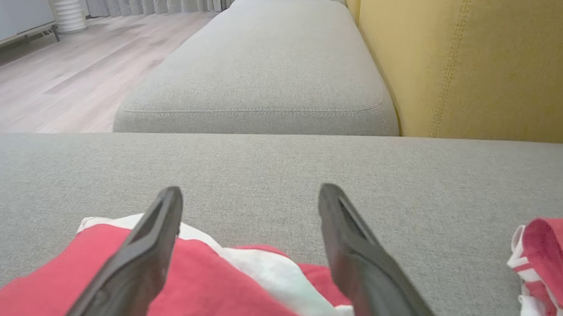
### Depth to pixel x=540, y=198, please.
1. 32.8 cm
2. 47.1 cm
1

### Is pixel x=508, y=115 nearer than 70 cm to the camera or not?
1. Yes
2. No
1

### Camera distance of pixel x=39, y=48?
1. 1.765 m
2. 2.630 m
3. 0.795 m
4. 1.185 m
2

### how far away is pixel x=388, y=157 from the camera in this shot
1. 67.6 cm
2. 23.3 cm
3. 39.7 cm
3

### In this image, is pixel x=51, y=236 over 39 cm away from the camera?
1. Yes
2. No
2

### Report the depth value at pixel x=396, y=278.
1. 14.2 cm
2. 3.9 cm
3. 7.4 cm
3

